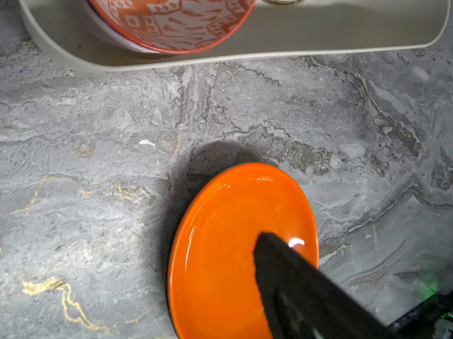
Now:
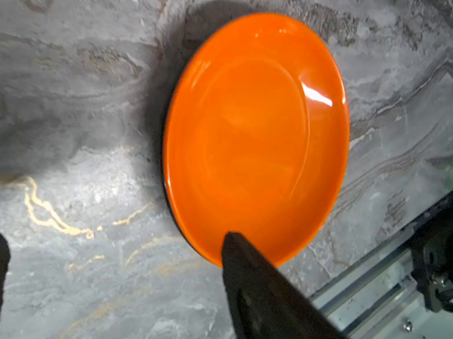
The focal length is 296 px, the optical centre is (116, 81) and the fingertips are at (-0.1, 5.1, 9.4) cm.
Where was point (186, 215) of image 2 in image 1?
[182, 322]
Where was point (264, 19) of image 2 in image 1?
[250, 168]
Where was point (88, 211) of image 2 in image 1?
[107, 311]
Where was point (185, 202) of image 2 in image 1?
[182, 311]
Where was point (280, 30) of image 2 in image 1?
[263, 178]
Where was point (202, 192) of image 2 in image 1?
[196, 303]
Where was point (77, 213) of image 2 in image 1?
[98, 312]
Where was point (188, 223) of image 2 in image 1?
[183, 329]
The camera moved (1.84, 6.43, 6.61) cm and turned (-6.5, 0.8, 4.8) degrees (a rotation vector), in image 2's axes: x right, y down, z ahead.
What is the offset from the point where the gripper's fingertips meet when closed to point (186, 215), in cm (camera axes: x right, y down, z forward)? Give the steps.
Match in image 1: (182, 322)
Lens distortion: small, but non-square pixels can throw off triangulation
Depth: about 16.9 cm
Right of the camera: about 4.0 cm
Down from the camera: about 7.2 cm
Offset = (right, down, depth) - fingertips = (4.0, 7.2, 16.9) - (-0.1, 5.1, 9.4) = (4.1, 2.1, 7.5) cm
Is that point where the fingertips would close? no
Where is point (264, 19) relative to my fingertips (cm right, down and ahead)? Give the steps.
Match in image 1: (250, 168)
Lens distortion: small, but non-square pixels can throw off triangulation
Depth: about 18.2 cm
Right of the camera: about 9.1 cm
Down from the camera: about -3.6 cm
Offset = (right, down, depth) - fingertips = (9.1, -3.6, 18.2) - (-0.1, 5.1, 9.4) = (9.2, -8.7, 8.8) cm
Is that point where the fingertips would close? no
